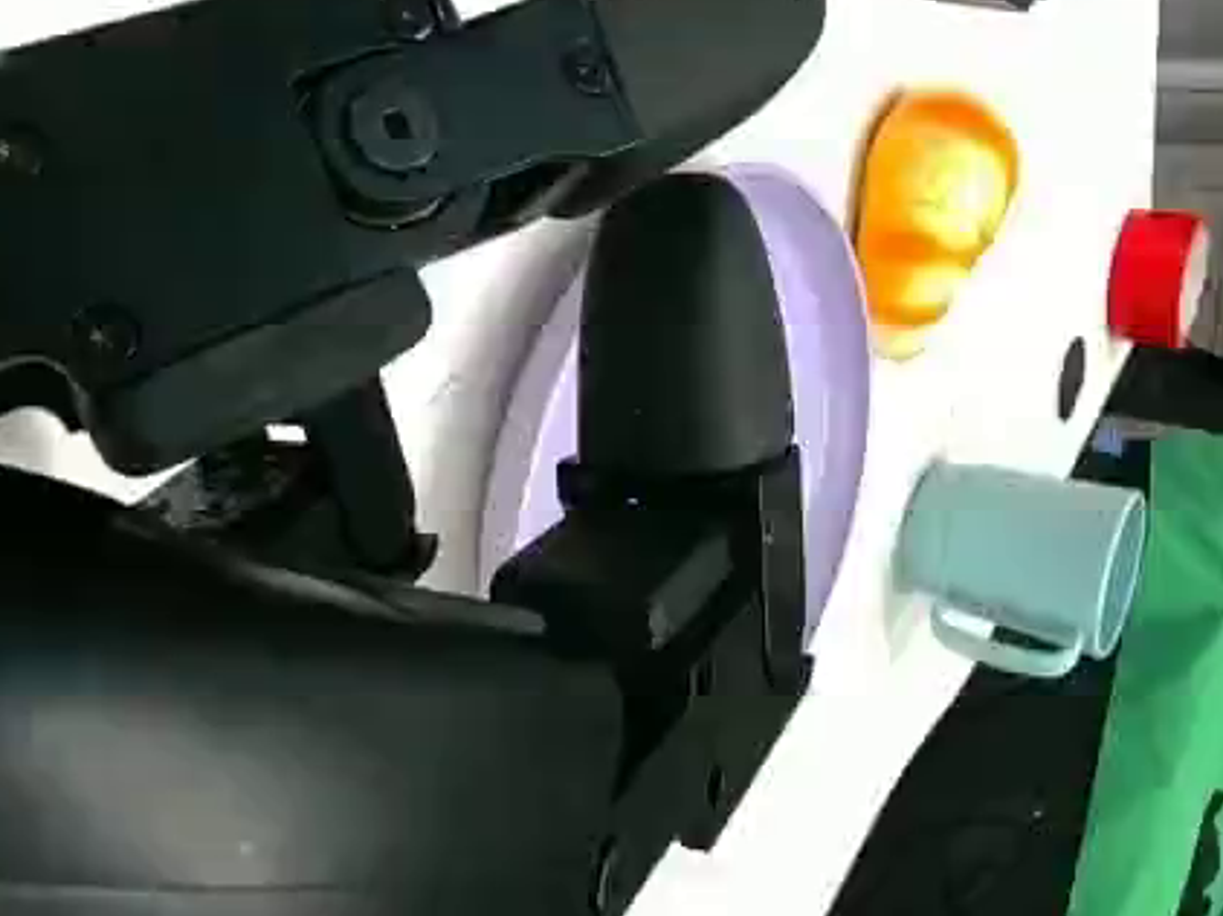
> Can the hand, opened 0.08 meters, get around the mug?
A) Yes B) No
B) No
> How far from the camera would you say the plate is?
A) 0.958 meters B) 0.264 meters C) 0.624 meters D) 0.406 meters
D) 0.406 meters
